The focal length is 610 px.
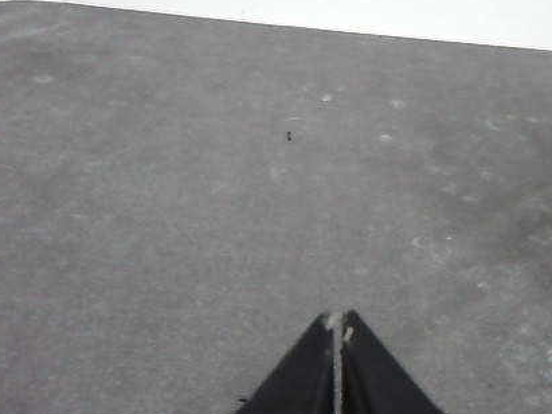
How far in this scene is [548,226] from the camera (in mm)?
383

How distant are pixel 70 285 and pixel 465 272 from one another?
211mm

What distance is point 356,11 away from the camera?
0.683 meters

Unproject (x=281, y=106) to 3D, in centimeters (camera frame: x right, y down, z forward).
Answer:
(0.5, -8.5, 51.6)

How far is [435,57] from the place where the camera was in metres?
0.647

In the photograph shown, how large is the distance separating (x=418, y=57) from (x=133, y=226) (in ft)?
1.323

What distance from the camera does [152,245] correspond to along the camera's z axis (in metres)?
0.352

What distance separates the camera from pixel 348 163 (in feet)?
1.445

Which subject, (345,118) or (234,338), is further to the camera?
(345,118)

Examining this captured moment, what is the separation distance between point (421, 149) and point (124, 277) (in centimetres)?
24.8

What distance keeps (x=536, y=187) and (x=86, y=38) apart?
453mm

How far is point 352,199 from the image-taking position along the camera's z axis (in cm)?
40.0

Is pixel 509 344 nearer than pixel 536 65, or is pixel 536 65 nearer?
pixel 509 344

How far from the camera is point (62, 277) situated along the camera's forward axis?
1.073 feet

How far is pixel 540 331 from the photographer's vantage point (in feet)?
0.996

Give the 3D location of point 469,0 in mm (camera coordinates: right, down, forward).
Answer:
(217, -233, 665)

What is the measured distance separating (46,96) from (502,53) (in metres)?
0.481

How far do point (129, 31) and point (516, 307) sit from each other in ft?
1.626

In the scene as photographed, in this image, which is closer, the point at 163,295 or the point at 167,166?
the point at 163,295

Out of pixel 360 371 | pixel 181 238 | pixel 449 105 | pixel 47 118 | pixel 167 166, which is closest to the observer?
pixel 360 371

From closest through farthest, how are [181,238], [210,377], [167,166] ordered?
1. [210,377]
2. [181,238]
3. [167,166]

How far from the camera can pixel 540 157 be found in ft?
1.523

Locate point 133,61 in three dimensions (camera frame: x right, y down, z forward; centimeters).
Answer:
(-13.2, -13.6, 58.2)
